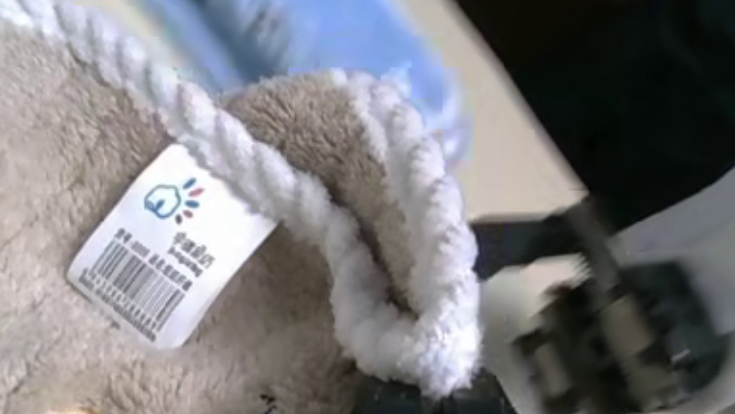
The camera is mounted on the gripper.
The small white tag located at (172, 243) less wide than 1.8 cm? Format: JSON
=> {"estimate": false}
